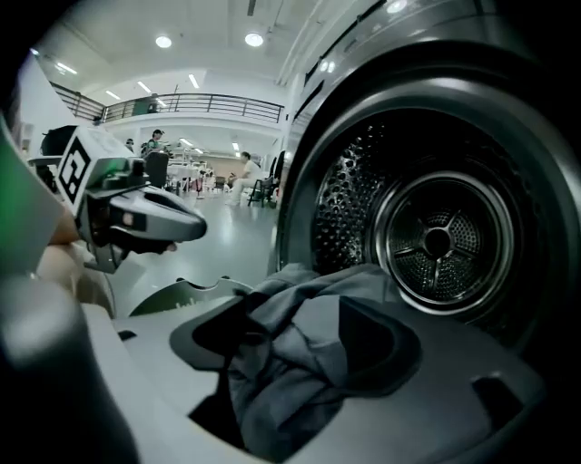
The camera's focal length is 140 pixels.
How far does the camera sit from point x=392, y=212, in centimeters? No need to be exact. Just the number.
50

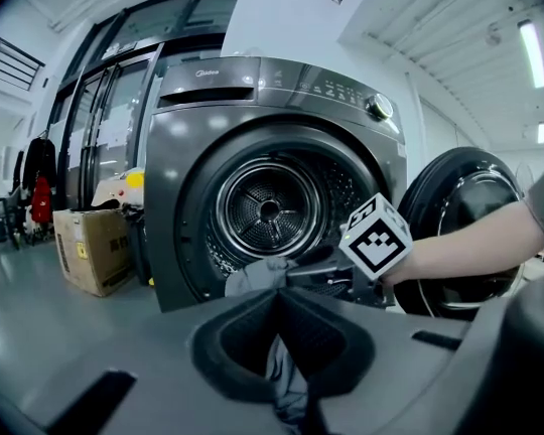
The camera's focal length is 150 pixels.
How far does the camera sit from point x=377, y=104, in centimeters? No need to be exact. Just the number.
25

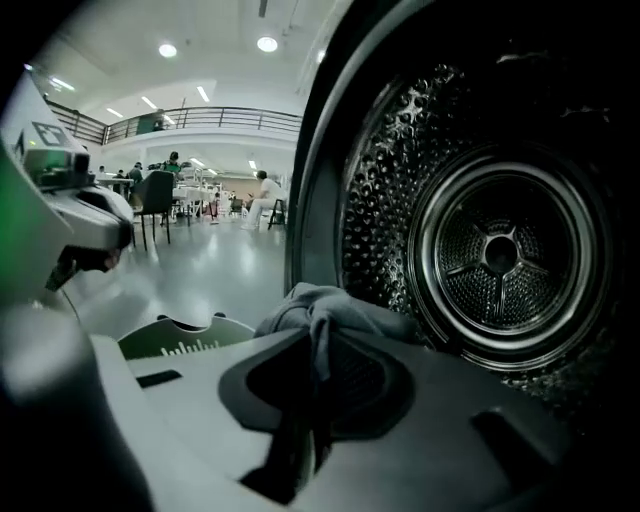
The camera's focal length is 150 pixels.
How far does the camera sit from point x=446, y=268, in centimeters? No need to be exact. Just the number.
40

